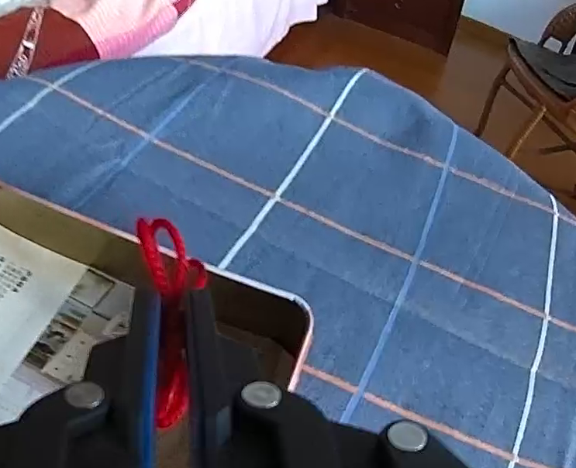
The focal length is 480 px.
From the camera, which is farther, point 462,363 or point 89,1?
point 89,1

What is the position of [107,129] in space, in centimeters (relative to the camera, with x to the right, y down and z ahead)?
(-11.8, -6.9, 29.2)

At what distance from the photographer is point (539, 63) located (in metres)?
0.995

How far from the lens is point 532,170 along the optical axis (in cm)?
138.7

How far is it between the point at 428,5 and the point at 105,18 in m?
1.571

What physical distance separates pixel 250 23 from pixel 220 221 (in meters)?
0.980

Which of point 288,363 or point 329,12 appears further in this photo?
point 329,12

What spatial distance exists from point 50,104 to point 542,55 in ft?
3.832

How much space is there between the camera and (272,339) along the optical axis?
215 mm

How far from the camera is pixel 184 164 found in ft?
0.945

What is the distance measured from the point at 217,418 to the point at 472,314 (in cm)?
21.2

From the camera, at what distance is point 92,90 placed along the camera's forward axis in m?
0.311

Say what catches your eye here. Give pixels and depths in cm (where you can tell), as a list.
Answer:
- red knotted cord (172,273)
- checked blue tablecloth (333,197): 29.2 cm
- open rectangular metal tin (305,312): 18.3 cm

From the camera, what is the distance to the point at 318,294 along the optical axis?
24.6cm

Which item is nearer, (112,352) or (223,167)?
(112,352)

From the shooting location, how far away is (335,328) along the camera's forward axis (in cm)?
23.5

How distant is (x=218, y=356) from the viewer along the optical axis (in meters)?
0.089

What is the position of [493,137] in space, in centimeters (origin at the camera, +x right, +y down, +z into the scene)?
(69.7, -29.1, 145.4)
